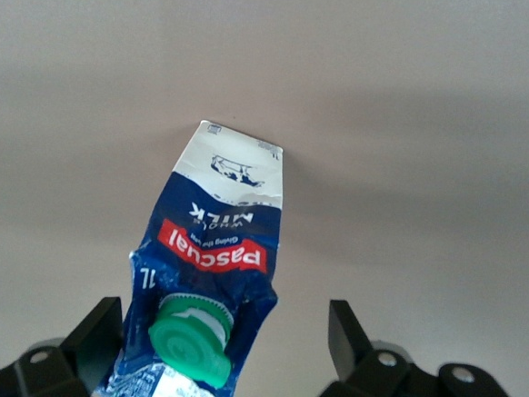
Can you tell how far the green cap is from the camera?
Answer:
About 13.0 cm from the camera.
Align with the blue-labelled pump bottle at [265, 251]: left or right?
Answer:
There isn't a blue-labelled pump bottle in this view.
